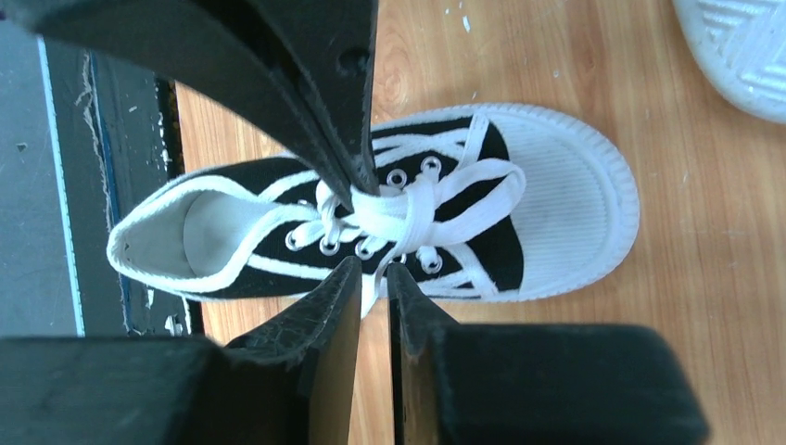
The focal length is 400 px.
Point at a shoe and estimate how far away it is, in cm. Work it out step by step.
Position in the image: (273, 240)
Edges: (110, 237), (636, 190)
Span in pixels = √((636 − 110)² + (237 − 190)²) = 528 px
Physical span ≈ 23.0 cm
Depth = focal length × physical span ÷ span in pixels = 400 × 23.0 ÷ 528 = 17.4 cm
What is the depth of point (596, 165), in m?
0.15
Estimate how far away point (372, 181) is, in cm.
14.0
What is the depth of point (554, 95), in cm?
19.4
